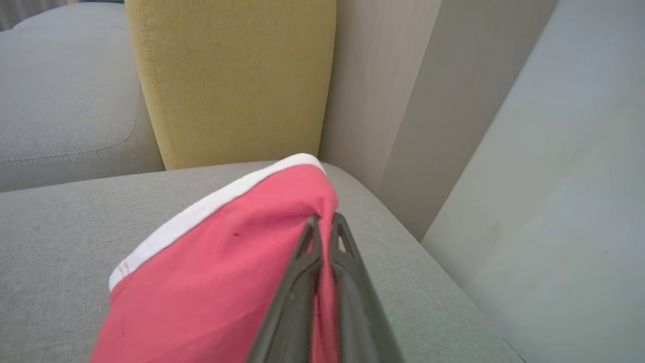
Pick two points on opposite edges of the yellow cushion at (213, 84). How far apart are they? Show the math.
Actual size ≈ 29.1 cm
Endpoints: (141, 84), (328, 84)
Size in pixels = 328 - 141 = 187 px
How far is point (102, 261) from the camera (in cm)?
20.5
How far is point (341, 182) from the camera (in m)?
0.39
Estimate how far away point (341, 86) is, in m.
0.45
